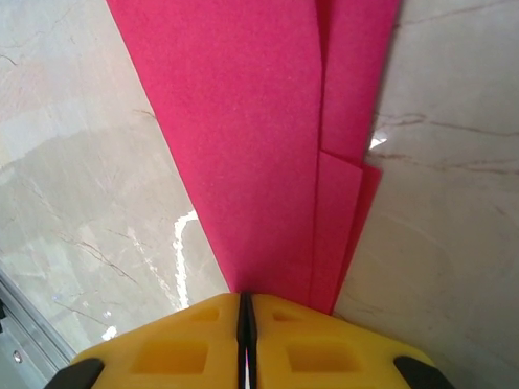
Work out how much the end effector should move sideways and vertically to point at the layers near x=256, y=64.
A) 0.001 metres to the right, 0.057 metres up B) 0.001 metres to the right, 0.057 metres down
A) 0.001 metres to the right, 0.057 metres up
Estimate the distance from the camera to the layers near x=256, y=64.
A) 0.065 metres B) 0.108 metres C) 0.178 metres
A) 0.065 metres
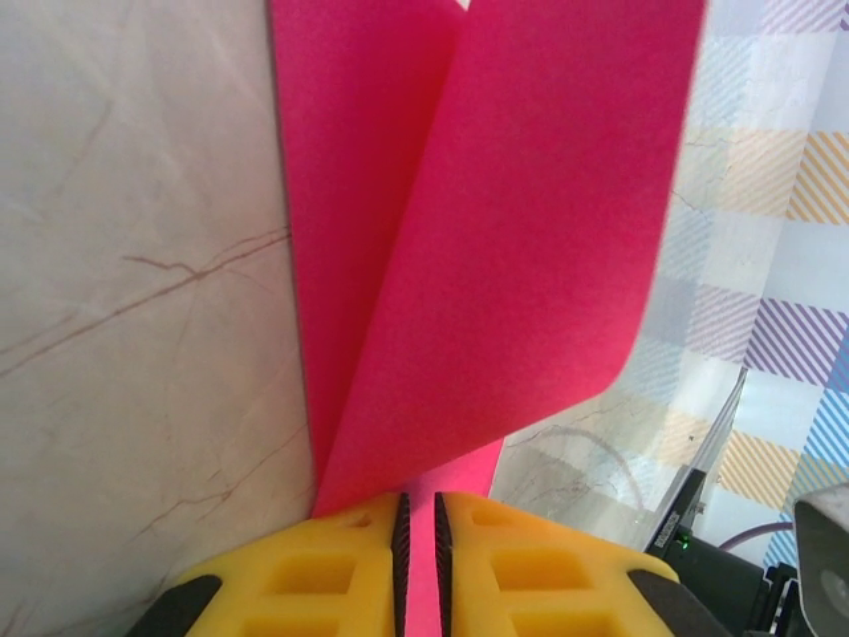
Work out how much the end effector should move sideways and vertically to point at the pink paper near x=529, y=238.
A) 0.015 metres to the right, 0.051 metres up B) 0.015 metres to the right, 0.051 metres down
A) 0.015 metres to the right, 0.051 metres up
Estimate the distance from the camera to the pink paper near x=529, y=238.
A) 0.071 metres B) 0.143 metres C) 0.289 metres
A) 0.071 metres
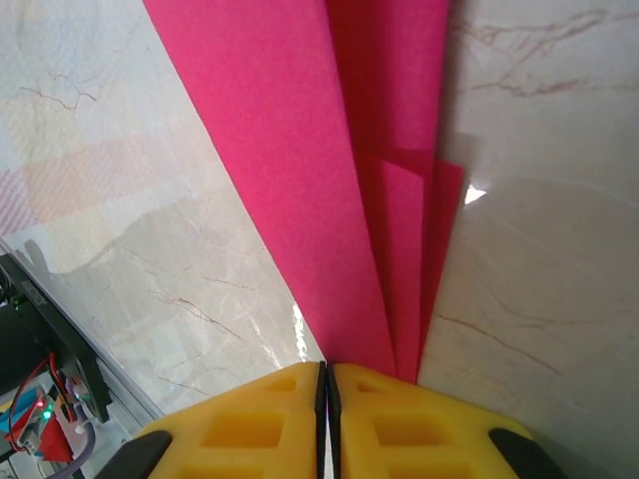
Work out how much the end effector should move sideways and vertically to point at the paper plane near x=304, y=127.
A) 0.004 metres to the left, 0.055 metres up B) 0.004 metres to the left, 0.055 metres down
A) 0.004 metres to the left, 0.055 metres up
Estimate the distance from the camera to the paper plane near x=304, y=127.
A) 0.034 metres B) 0.070 metres
B) 0.070 metres
